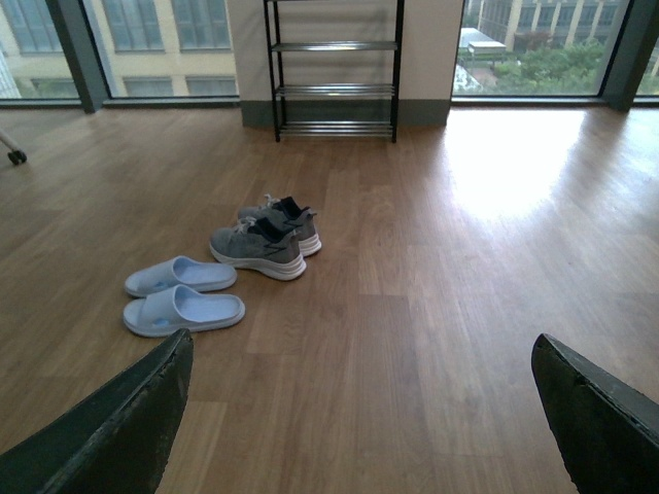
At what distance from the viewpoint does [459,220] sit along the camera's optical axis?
116.0 cm

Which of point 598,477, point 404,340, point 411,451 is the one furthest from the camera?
point 404,340

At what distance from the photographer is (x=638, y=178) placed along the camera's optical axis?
1.369 meters

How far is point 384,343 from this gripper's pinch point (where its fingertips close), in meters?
0.689

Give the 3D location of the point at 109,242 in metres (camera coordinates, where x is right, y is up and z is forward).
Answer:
(-0.583, 0.025, 1.080)

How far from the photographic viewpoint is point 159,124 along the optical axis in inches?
77.23

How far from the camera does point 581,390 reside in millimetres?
81

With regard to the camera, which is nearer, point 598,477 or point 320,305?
point 598,477

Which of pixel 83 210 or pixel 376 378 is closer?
pixel 376 378

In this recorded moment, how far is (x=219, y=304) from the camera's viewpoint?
2.716 ft

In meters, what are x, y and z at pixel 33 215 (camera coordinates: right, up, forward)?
(-0.878, 0.108, 1.203)

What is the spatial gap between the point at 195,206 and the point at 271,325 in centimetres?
60.6

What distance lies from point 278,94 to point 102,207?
35.49 inches

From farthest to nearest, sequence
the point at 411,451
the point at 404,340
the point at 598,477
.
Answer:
the point at 404,340, the point at 411,451, the point at 598,477

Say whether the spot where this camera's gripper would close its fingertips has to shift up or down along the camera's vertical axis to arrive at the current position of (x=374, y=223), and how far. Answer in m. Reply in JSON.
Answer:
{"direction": "up", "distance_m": 0.101}

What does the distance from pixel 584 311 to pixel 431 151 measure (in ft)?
3.050

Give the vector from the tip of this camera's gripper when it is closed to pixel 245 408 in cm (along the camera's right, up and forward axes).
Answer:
(-14.2, -22.6, 55.0)

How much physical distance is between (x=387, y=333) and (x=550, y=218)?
27.17 inches

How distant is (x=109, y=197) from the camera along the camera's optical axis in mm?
1309

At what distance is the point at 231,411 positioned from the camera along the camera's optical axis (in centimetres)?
64.7

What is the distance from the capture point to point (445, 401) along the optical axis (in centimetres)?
65.7

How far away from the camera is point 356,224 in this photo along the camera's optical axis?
44.90 inches

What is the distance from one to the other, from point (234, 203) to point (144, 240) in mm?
291

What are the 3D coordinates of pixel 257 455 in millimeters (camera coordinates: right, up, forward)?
(-103, -293, 586)

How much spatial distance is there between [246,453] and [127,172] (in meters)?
1.222

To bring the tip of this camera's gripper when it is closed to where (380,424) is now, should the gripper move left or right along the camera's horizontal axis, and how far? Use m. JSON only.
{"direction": "right", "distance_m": 0.070}
